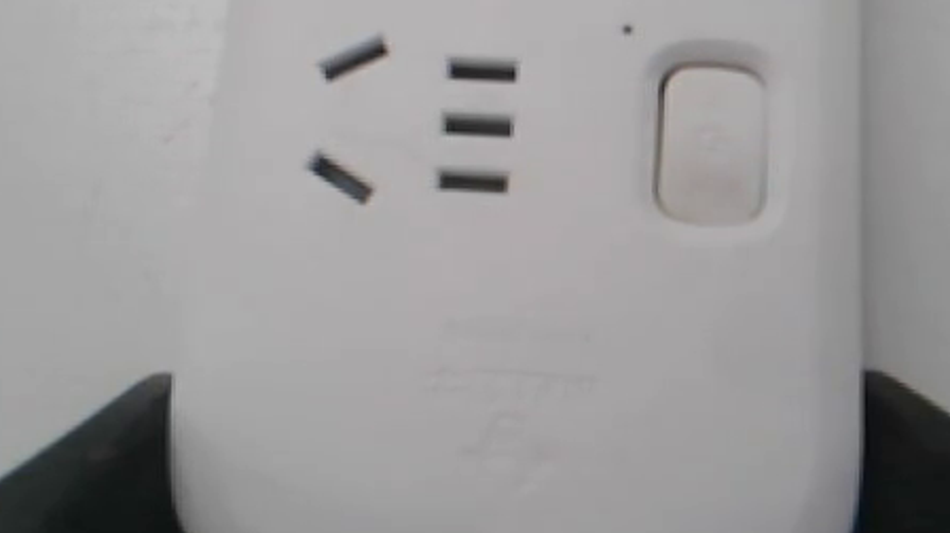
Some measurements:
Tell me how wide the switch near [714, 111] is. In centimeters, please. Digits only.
1.1

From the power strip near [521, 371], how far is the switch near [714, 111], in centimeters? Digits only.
3.5

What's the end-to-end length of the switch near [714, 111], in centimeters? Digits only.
1.7

